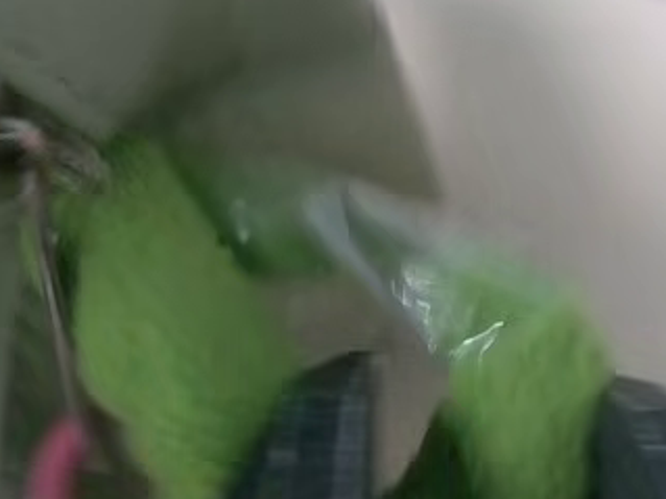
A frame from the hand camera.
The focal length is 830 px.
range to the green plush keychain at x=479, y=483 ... 0.081 m
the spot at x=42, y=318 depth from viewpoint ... 0.095 m
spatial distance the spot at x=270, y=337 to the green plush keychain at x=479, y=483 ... 0.028 m
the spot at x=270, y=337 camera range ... 0.092 m
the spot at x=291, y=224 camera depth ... 0.098 m
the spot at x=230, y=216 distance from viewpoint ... 0.098 m
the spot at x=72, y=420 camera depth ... 0.095 m
